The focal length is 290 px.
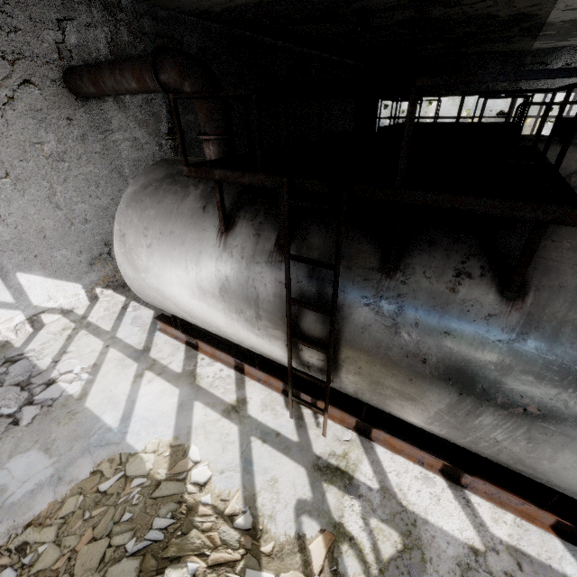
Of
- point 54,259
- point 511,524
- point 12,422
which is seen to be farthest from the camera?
point 54,259

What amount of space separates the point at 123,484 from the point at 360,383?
3656mm

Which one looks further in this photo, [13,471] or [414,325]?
[13,471]

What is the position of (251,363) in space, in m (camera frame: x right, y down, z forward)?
(-0.72, 1.45, 5.57)

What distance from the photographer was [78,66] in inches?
243

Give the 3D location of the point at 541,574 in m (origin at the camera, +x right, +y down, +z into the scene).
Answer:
(2.89, 3.27, 3.29)

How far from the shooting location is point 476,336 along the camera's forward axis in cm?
277

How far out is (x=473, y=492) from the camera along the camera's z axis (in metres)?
3.97

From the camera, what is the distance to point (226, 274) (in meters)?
4.25

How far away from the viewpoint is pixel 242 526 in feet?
12.2

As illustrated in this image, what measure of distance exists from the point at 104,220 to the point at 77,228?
0.69 meters

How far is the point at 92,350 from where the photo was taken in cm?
655

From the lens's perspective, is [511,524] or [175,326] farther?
[175,326]

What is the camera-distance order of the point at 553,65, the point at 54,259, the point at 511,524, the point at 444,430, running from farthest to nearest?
the point at 553,65
the point at 54,259
the point at 511,524
the point at 444,430

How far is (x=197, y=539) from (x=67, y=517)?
1974 mm

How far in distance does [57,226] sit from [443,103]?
4377 centimetres

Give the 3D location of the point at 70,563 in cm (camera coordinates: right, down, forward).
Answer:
(-251, 318, 333)

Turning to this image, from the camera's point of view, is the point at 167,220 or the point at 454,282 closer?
the point at 454,282

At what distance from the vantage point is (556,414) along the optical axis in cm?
256

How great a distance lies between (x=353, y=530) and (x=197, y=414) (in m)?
2.96

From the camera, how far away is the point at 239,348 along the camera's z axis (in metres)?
6.51

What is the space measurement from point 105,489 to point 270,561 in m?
2.53

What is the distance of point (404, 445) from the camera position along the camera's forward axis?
4402 mm
